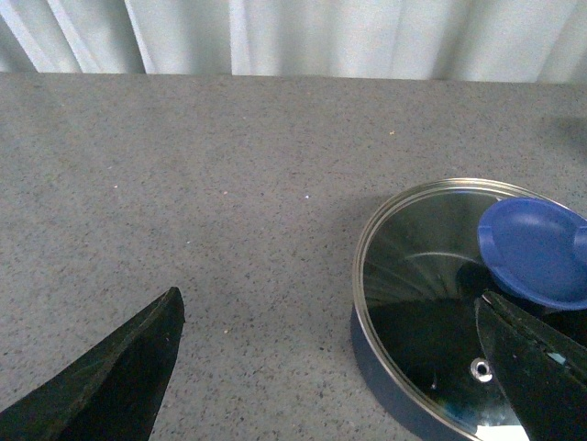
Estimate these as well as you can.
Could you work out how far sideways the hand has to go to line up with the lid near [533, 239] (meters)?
right 0.112
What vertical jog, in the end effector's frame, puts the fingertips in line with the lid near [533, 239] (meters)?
down 0.027
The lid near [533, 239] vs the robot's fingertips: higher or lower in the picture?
higher
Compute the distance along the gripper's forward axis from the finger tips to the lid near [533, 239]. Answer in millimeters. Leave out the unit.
77
